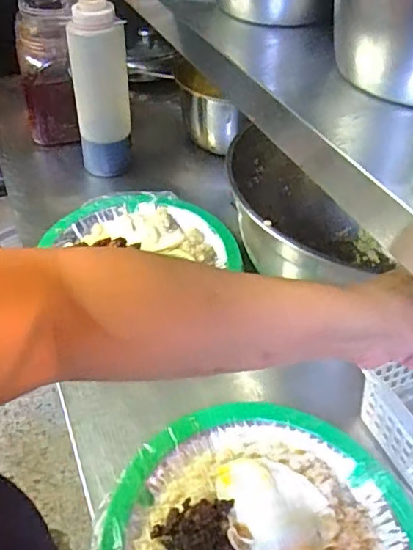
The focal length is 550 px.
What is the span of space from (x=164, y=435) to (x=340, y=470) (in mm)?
160

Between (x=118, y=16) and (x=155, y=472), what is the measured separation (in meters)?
0.55

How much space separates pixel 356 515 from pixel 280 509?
0.07 meters

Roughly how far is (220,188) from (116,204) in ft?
0.57

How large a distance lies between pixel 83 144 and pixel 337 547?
24.06 inches

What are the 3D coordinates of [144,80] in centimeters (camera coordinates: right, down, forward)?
(-12.4, -38.5, 104.2)

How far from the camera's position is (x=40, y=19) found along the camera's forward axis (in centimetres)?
88.8

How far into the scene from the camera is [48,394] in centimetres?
142.6

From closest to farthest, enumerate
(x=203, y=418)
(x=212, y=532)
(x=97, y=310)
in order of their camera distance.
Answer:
(x=97, y=310) → (x=212, y=532) → (x=203, y=418)

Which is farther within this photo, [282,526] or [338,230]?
[338,230]

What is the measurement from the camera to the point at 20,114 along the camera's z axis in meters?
0.89

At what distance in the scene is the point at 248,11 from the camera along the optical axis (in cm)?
53.5

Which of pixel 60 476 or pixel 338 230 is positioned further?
pixel 60 476

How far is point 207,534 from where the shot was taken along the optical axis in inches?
17.83

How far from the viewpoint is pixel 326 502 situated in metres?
0.49

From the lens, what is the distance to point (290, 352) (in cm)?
38.0

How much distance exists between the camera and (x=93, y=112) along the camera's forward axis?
0.84 metres

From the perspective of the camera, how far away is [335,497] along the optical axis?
1.622ft

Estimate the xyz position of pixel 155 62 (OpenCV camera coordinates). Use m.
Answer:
(-0.100, -0.417, 1.034)

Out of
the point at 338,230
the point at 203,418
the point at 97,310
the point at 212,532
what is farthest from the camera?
the point at 338,230

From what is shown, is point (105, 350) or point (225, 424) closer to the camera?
point (105, 350)

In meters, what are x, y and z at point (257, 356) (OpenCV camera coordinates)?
(0.033, 0.053, 0.375)

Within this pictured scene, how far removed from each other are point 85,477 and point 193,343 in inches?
9.60
